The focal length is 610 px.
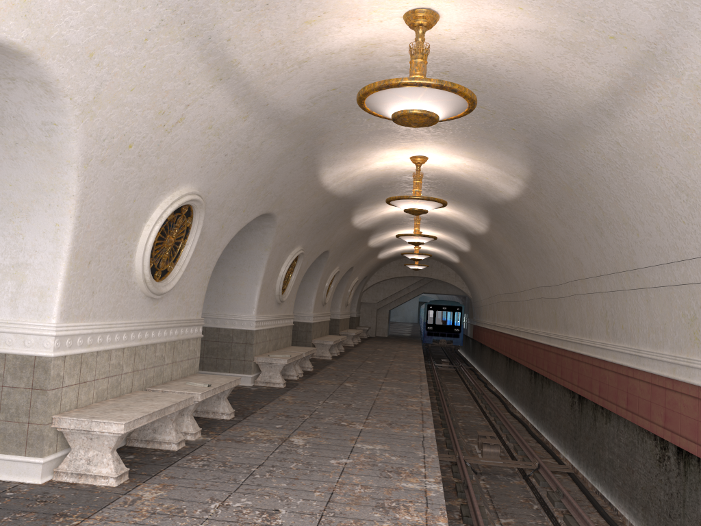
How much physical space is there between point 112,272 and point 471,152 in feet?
18.4

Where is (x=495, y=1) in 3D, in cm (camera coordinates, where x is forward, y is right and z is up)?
(474, 113, 204)

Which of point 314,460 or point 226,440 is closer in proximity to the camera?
point 314,460

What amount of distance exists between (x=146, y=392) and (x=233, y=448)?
1048 mm

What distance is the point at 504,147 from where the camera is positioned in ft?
27.0

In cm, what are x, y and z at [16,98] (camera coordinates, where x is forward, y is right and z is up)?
(404, -222, 109)

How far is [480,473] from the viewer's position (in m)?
10.2

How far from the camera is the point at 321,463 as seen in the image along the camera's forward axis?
5.83 m

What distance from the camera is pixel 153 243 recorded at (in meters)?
5.93

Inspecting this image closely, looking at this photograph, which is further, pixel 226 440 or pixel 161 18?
pixel 226 440

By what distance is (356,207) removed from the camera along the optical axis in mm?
13187

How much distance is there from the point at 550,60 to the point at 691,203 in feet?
5.85

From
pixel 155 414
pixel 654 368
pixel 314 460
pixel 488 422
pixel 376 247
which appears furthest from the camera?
pixel 376 247

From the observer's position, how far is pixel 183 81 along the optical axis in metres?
4.89

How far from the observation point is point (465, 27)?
5.28 m

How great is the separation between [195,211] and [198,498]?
3.18 meters

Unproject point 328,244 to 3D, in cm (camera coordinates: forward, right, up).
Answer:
(1484, -53, 44)

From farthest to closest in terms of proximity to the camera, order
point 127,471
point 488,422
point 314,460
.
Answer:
point 488,422 → point 314,460 → point 127,471

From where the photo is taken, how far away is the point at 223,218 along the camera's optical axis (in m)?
7.70

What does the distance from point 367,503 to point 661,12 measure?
13.3ft

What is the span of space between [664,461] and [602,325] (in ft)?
8.21

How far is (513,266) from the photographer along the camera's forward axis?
15.0m

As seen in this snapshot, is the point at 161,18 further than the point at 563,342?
No
